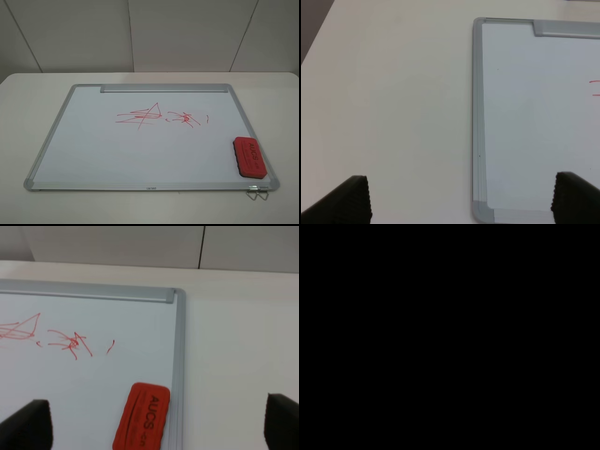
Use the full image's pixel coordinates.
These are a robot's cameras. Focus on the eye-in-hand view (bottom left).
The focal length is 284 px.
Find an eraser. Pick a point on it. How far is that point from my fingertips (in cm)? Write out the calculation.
Where the fingertips would meet: pixel (156, 409), depth ≈ 12.0 cm
Eraser: pixel (142, 417), depth ≈ 38.1 cm
Forward = object depth − fingertip depth = 38.1 − 12.0 = 26.1 cm
Right of the fingertips ≈ -1.3 cm
Down from the fingertips ≈ 7.5 cm
Total distance = √(forward² + right² + down²) = √(26.1² + (-1.3)² + 7.5²) = 27.2 cm
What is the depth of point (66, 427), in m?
0.39
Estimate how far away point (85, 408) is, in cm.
41.1
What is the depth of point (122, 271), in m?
0.67
